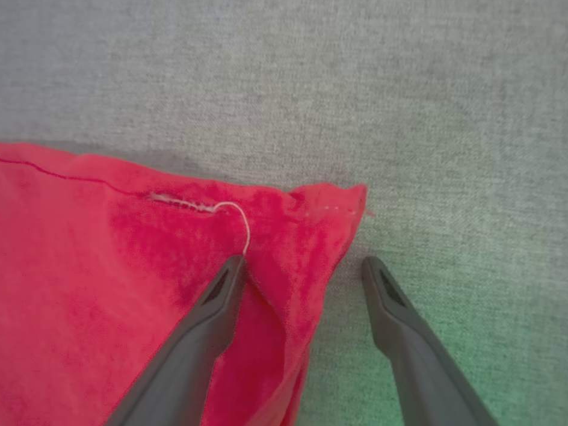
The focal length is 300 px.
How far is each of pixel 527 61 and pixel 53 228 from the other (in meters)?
0.195

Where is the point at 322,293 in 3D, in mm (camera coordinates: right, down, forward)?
(13, 26, 95)

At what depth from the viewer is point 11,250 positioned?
0.131 m

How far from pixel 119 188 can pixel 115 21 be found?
0.277 feet

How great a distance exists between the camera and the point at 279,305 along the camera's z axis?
3.95 inches

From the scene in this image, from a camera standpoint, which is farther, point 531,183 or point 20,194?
point 20,194

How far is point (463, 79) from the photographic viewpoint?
0.103 meters

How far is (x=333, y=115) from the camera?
0.362 ft

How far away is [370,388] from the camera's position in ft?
0.324

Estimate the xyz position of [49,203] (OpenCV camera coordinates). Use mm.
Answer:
(-98, -4, 127)

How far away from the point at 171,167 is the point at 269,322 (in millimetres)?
72

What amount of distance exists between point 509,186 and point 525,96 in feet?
0.110

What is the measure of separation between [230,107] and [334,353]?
101 mm

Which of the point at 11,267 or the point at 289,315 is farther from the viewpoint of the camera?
the point at 11,267

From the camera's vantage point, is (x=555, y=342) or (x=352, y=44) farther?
(x=352, y=44)

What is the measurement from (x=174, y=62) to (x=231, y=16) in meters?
0.031

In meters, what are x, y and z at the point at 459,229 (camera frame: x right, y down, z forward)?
(0.059, 0.006, 0.097)

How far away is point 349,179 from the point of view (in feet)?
0.348

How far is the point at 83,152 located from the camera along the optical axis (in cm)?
13.2

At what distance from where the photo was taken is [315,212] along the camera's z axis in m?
0.100

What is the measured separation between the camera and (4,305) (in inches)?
5.11
